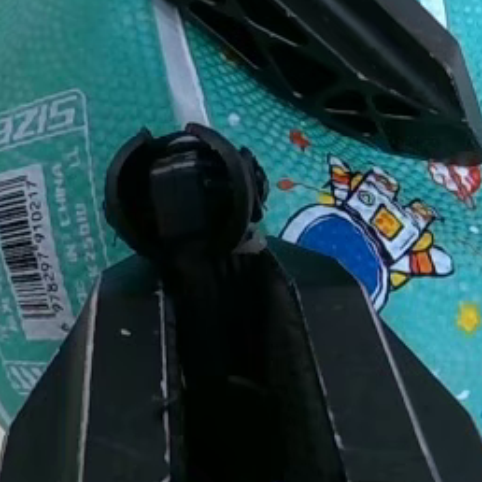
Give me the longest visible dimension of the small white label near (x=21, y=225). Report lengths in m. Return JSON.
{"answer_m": 0.029}
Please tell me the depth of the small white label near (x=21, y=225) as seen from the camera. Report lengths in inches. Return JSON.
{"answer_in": 4.8}
